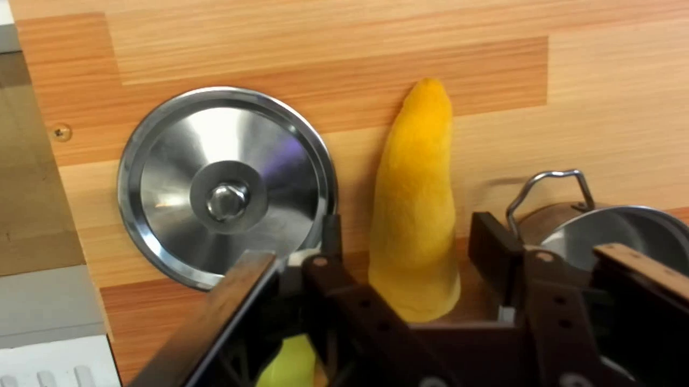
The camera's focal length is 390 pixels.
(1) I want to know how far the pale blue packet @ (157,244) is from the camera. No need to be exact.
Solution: no pale blue packet in this image
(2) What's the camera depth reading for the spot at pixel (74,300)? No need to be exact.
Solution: 23cm
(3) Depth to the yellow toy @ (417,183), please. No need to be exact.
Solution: 16cm
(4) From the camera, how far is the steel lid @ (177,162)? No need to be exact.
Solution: 18cm
